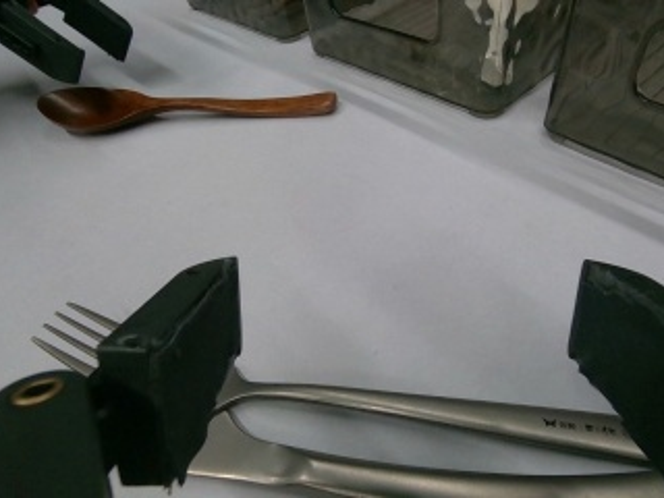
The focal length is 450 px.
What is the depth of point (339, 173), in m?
0.218
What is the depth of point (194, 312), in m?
0.073
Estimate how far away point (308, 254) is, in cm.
18.5
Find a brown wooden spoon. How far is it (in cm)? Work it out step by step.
Position in the image: (88, 108)
Endpoints: (38, 109), (333, 109)
Size in the image = 333 - 38 = 295 px
Real size ~ 17.9 cm
Distance = focal length * real size / size in the image = 450 * 17.9 / 295 = 27.3 cm
